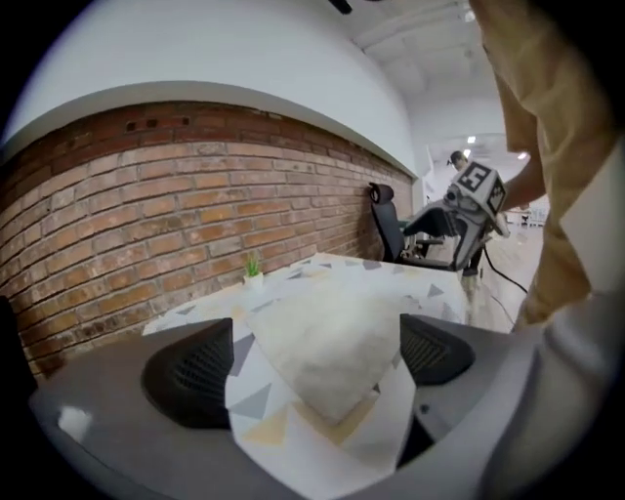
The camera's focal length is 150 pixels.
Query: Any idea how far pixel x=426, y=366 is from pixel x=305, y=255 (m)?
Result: Around 0.662 metres
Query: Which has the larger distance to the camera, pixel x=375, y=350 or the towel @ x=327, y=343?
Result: The towel @ x=327, y=343
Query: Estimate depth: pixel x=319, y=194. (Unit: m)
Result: Around 0.748 metres
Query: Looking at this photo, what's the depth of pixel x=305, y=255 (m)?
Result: Around 0.714 metres
